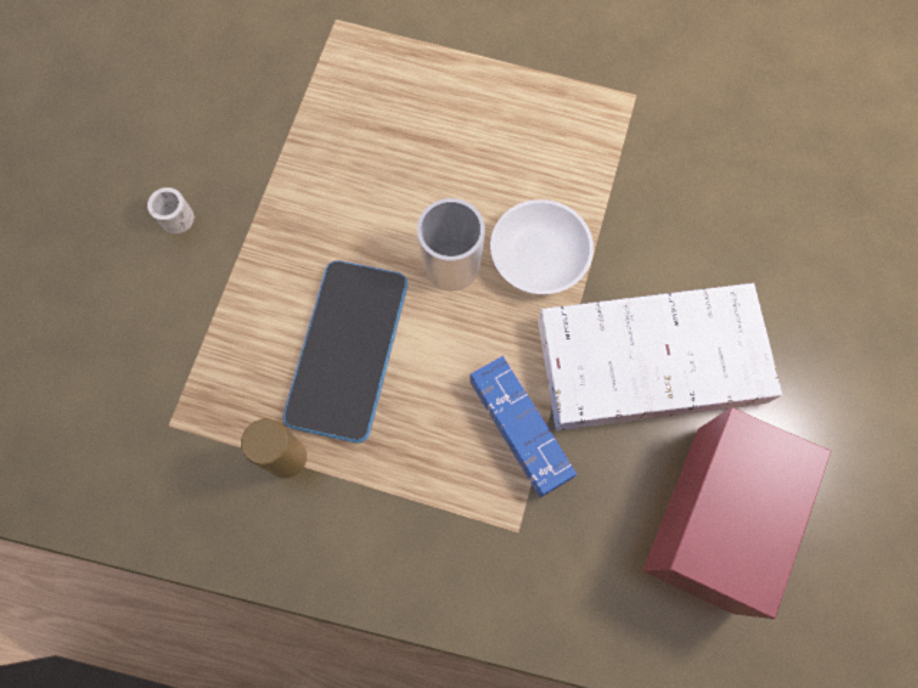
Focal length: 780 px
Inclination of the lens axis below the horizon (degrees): 73
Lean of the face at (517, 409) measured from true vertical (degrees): 90
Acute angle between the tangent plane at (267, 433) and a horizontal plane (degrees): 0
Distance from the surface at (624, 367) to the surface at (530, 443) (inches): 4
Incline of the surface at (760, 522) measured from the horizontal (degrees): 0
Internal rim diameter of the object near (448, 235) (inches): 2
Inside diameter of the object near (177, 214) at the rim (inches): 1
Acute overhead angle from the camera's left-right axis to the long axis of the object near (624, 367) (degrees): 7
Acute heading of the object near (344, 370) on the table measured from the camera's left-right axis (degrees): 78
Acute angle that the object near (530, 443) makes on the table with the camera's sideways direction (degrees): 60
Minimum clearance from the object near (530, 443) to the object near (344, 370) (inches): 3
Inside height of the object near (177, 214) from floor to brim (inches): 1
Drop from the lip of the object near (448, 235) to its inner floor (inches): 3
